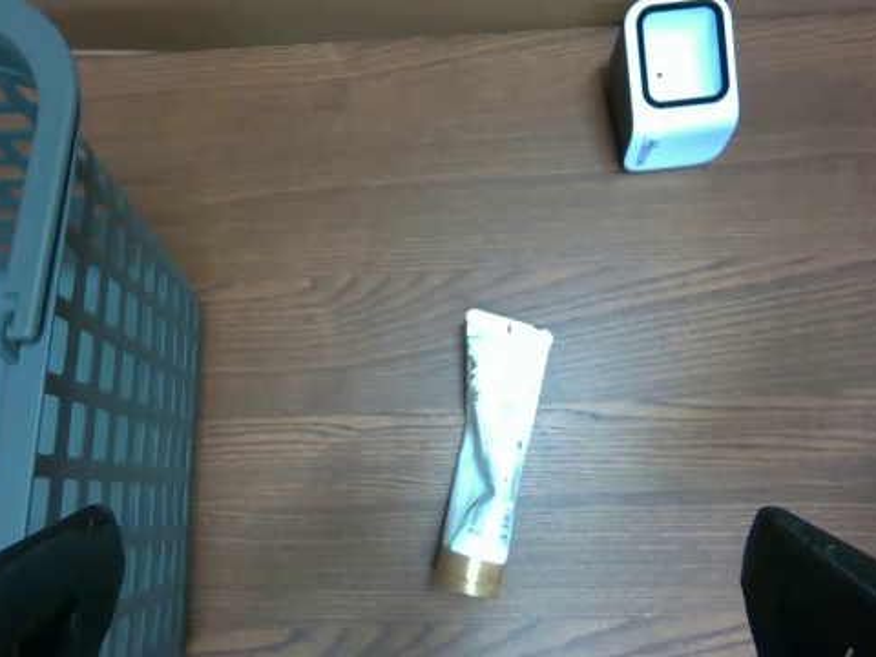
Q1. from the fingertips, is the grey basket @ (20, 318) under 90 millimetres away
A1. nope

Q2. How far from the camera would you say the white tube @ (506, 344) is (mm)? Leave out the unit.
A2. 471

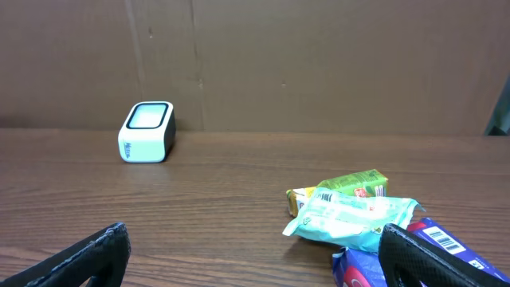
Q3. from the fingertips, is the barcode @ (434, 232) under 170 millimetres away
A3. nope

